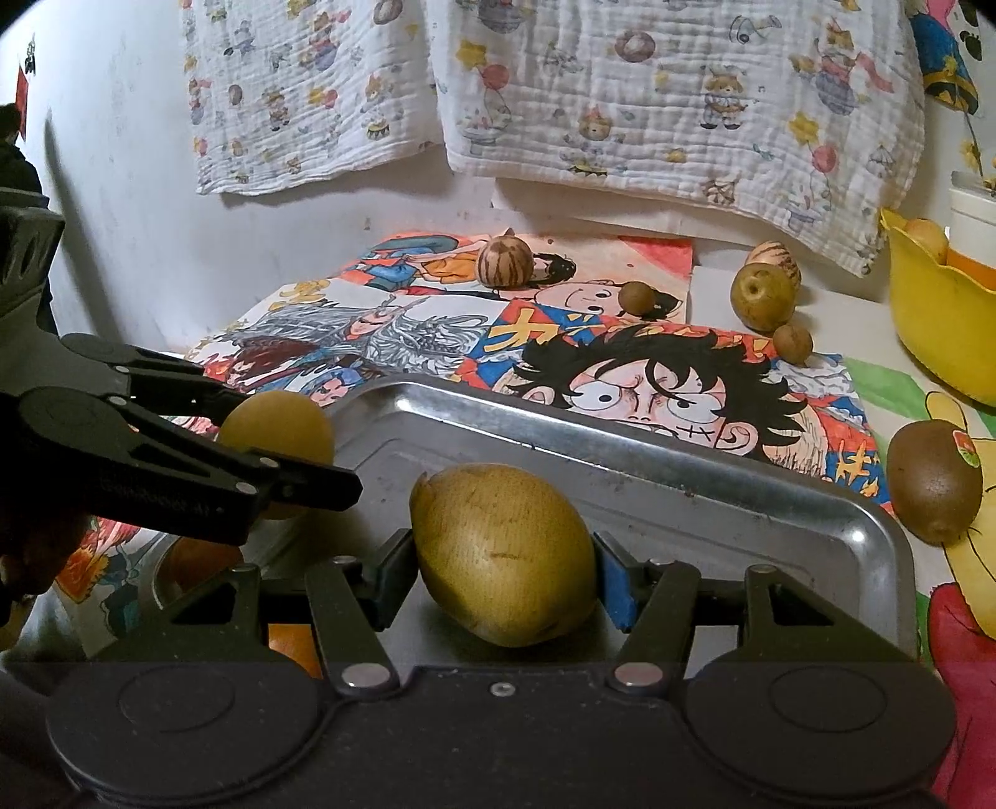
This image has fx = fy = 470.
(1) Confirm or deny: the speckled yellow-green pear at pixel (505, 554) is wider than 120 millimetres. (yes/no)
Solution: no
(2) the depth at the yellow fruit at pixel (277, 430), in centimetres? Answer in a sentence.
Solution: From the lens, the yellow fruit at pixel (277, 430) is about 17.8 centimetres away.
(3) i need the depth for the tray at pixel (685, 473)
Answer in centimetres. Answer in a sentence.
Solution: The z-distance from the camera to the tray at pixel (685, 473) is 19.9 centimetres.
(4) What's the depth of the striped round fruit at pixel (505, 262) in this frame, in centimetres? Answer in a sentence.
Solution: The camera is separated from the striped round fruit at pixel (505, 262) by 38.3 centimetres.
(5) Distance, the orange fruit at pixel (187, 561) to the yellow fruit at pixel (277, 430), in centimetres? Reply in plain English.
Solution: Straight-line distance, the orange fruit at pixel (187, 561) to the yellow fruit at pixel (277, 430): 7.1 centimetres.
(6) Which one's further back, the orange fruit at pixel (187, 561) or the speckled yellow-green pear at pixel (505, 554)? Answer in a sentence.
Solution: As for the orange fruit at pixel (187, 561) and the speckled yellow-green pear at pixel (505, 554), the farther away is the orange fruit.
